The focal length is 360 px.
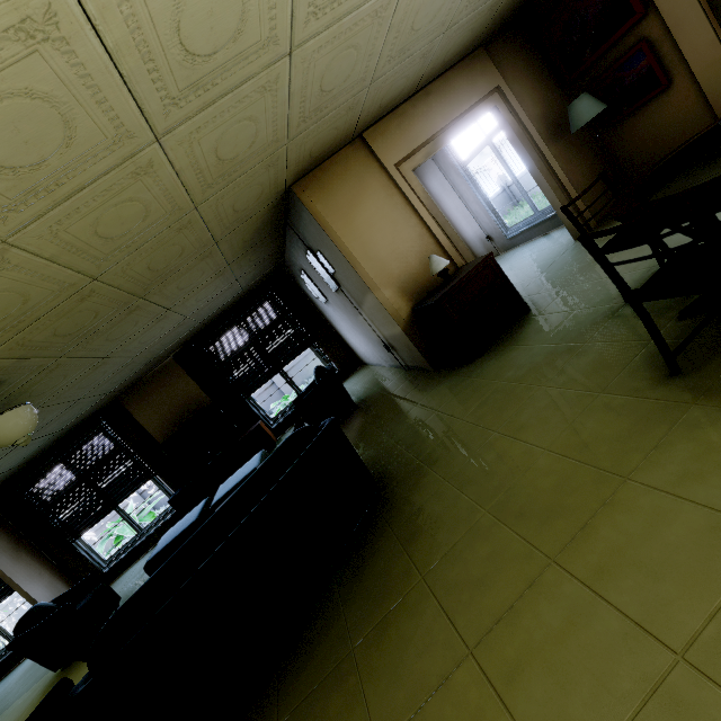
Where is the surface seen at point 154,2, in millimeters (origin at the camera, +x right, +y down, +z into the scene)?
(-835, -1452, 1464)

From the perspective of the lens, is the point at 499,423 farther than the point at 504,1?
No

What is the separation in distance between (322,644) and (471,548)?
102 centimetres

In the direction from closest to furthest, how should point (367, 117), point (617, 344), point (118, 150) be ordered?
point (118, 150)
point (617, 344)
point (367, 117)

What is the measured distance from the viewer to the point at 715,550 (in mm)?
1190

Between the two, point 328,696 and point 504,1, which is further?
point 504,1

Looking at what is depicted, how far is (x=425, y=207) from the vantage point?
4.48 metres

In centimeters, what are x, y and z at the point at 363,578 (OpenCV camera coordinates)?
(2, 136, 226)

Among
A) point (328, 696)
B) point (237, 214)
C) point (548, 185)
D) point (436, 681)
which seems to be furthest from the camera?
point (548, 185)

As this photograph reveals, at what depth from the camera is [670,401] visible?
5.88 ft

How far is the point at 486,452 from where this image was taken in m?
2.47

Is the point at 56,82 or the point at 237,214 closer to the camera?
the point at 56,82

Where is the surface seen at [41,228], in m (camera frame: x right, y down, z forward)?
(-1.83, -0.76, 2.06)

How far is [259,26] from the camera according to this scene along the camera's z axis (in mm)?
1930

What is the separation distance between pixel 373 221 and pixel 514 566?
12.5ft

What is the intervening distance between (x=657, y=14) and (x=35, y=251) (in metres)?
6.04

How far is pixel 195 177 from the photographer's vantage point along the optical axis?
8.84 feet

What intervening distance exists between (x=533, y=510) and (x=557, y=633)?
580mm

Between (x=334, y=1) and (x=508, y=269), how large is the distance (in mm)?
5108

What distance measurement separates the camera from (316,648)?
2041 mm

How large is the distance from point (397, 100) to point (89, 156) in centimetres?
357

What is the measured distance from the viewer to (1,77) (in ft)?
4.31

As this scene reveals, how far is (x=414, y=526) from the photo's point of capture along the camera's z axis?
2338 mm
